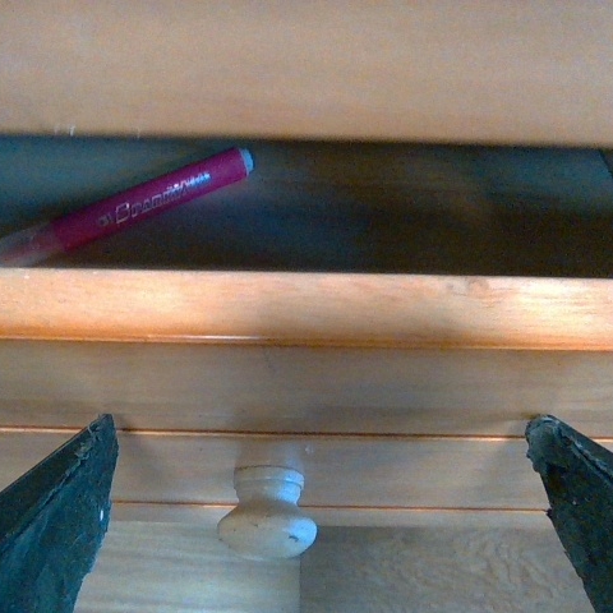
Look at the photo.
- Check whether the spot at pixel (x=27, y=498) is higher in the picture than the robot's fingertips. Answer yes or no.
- No.
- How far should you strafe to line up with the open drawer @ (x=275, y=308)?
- 0.8 centimeters left.
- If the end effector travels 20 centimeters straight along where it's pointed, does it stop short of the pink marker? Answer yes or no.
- No.
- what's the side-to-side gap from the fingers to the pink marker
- 7.6 centimeters left.
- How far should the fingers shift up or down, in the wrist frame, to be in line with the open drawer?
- 3.2 centimeters up.
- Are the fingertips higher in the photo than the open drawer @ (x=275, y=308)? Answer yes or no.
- No.
